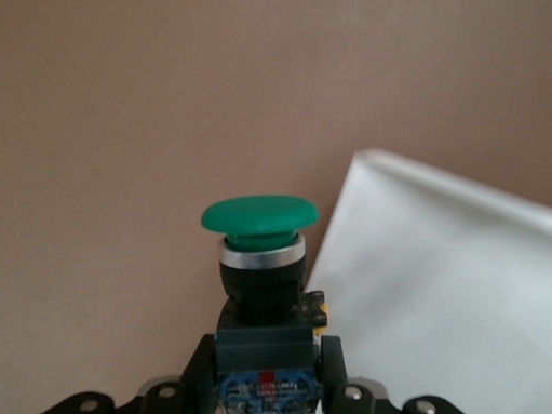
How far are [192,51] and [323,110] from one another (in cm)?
9.7

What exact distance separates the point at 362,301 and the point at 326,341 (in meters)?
0.125

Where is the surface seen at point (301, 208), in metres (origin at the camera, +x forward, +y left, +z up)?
(0.146, -0.009, 0.000)

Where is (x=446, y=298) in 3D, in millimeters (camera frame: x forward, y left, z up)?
(254, -107, -57)

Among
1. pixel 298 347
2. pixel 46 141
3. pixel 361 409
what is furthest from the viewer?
pixel 46 141

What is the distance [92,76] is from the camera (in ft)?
0.986

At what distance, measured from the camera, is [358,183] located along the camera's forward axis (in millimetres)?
268

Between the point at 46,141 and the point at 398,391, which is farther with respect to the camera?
the point at 46,141

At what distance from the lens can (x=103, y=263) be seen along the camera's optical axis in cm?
32.5

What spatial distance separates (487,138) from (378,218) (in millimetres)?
89

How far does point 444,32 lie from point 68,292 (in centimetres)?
33.0

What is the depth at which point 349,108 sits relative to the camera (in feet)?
0.907

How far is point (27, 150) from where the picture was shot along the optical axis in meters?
0.318

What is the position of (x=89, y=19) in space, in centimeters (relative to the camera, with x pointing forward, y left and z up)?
(29.4, 12.8, 12.9)

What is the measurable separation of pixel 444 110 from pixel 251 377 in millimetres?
210

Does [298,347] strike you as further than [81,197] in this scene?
No

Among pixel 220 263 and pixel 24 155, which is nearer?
pixel 220 263

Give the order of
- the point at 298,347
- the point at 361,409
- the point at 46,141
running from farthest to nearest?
the point at 46,141 → the point at 298,347 → the point at 361,409

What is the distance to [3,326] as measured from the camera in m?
0.349

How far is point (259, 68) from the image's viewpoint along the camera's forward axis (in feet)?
0.923

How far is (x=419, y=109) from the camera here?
269mm

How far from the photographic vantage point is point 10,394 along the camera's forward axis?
0.360 meters

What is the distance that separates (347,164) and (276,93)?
0.068 meters
